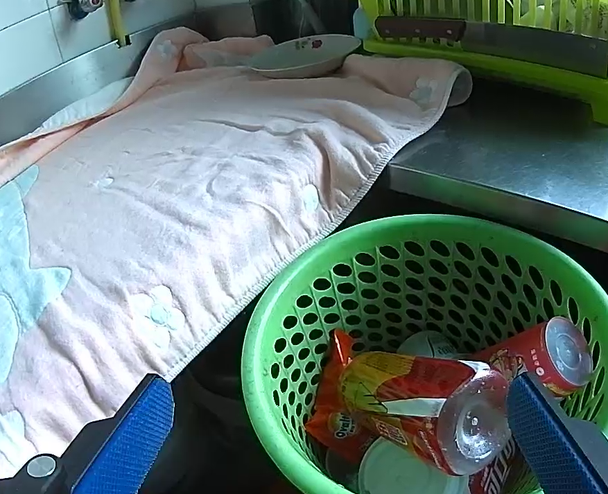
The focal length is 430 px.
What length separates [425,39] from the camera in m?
0.50

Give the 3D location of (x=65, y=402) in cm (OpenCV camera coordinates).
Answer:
(-15.5, 9.7, 23.0)

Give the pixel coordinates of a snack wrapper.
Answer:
(380, 384)

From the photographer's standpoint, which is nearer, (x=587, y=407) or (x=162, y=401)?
(x=162, y=401)

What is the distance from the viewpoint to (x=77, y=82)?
2.078 ft

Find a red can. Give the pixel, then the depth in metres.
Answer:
(560,356), 0.245 metres

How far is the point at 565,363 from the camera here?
0.24m

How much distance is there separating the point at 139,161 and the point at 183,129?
8.0cm

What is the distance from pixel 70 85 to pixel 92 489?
29.13 inches

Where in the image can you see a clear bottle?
[470, 429]

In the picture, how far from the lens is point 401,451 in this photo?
0.31m

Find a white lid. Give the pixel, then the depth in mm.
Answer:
[407, 481], 292 mm

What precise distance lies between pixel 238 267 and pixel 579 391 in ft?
0.93

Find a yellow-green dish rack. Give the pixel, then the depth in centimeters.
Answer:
(505,16), 41.8 centimeters

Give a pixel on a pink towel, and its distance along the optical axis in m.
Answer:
[172,190], 0.394 m

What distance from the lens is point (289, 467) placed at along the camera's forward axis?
0.21 metres

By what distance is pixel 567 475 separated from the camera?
6.6 centimetres

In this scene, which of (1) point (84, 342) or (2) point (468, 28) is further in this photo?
(2) point (468, 28)

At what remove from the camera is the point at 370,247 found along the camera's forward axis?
365mm

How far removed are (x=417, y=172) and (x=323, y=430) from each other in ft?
0.80

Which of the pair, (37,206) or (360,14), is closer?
(37,206)

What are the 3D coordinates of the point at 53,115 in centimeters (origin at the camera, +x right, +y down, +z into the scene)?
(-42.9, -22.4, 61.1)

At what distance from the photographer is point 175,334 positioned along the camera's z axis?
0.29 metres
